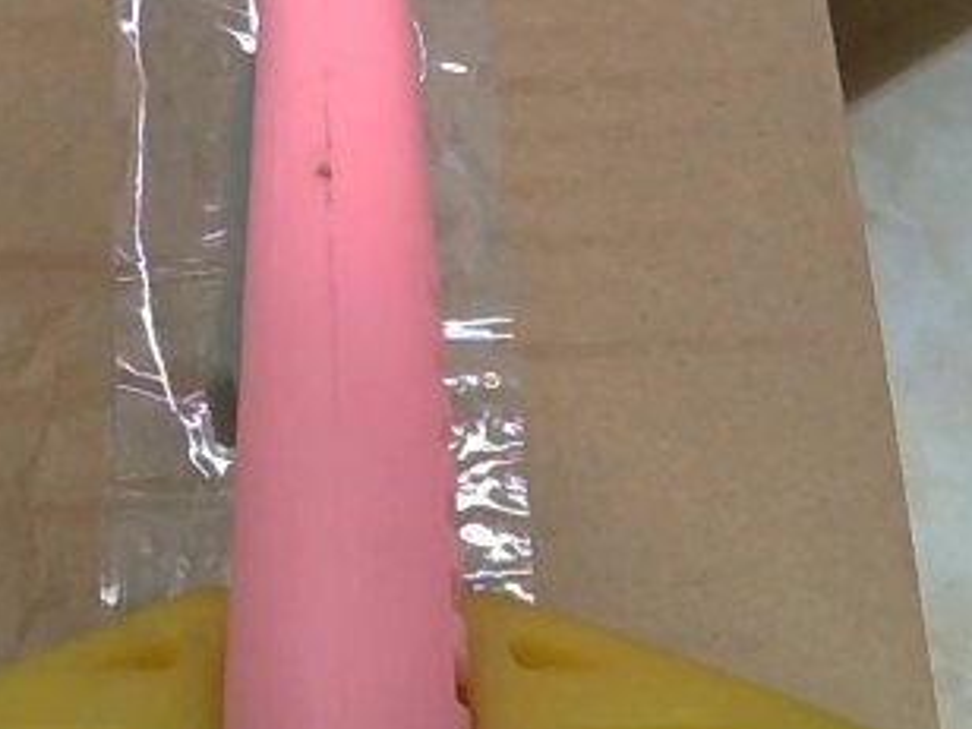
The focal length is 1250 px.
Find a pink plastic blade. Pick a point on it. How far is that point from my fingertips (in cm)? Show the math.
Where the fingertips would meet: at (337, 655), depth ≈ 9.3 cm
Pink plastic blade: at (345, 616), depth ≈ 6.7 cm
Ahead = object depth - fingertip depth = 6.7 - 9.3 = -2.6 cm
Right of the fingertips ≈ 0.0 cm
Down from the fingertips ≈ -1.2 cm
Straight-line distance = sqrt(ahead^2 + right^2 + down^2) = sqrt((-2.6)^2 + 0.0^2 + (-1.2)^2) = 2.9 cm
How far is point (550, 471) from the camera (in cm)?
13.9
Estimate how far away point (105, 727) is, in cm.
7.1
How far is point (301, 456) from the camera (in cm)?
7.2
